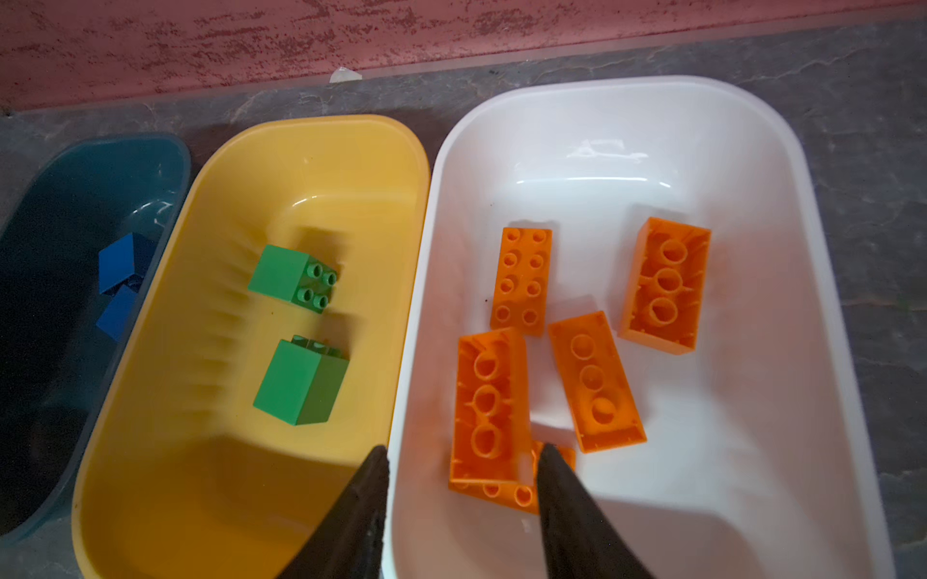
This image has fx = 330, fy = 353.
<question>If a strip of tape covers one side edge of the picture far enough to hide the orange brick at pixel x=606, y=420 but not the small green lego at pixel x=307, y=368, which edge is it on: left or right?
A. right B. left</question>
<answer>A. right</answer>
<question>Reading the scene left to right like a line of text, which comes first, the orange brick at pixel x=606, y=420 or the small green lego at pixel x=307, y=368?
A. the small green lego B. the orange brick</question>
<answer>A. the small green lego</answer>
